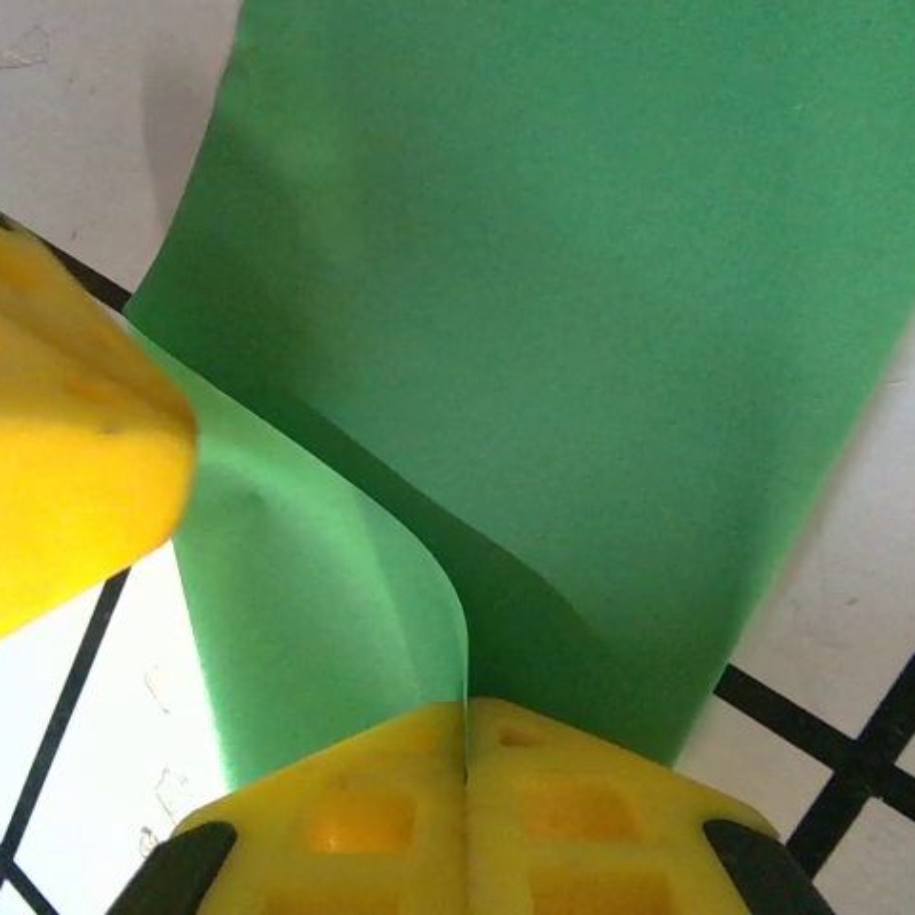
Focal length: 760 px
What does the arm have to do, in the gripper's frame, to bring its fingertips to the paper located at (572, 271)?
(1) right by 13 millimetres, up by 53 millimetres, forward by 23 millimetres
(2) right by 13 millimetres, down by 53 millimetres, forward by 23 millimetres
1
